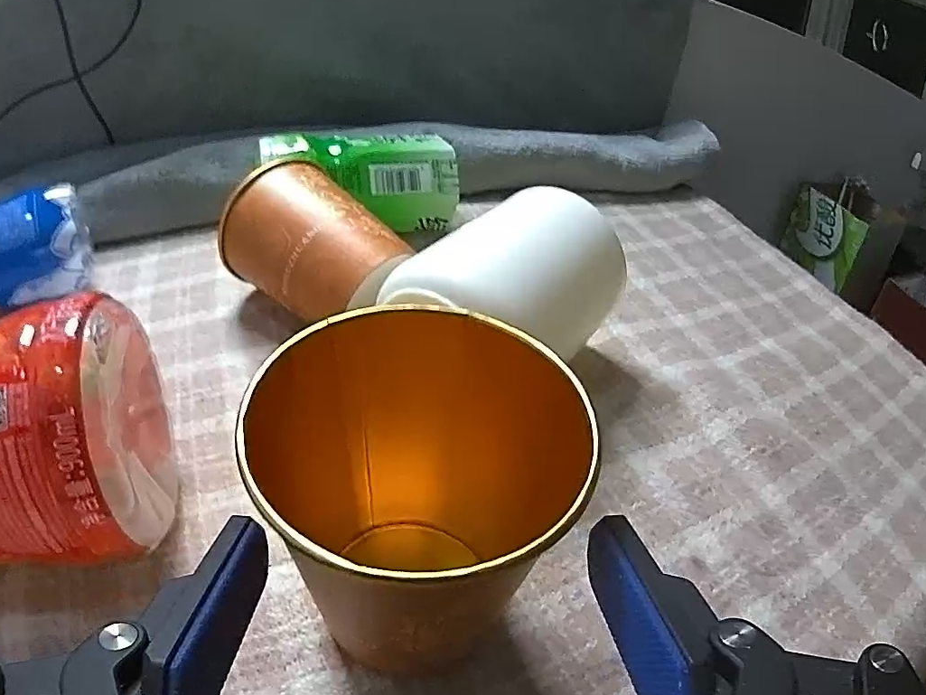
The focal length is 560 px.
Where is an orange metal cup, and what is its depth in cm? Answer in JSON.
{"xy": [295, 236], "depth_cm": 22.7}
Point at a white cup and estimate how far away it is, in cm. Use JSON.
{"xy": [541, 260], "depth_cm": 19.6}
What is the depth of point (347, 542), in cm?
16.2
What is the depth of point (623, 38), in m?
0.391
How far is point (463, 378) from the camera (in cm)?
13.9
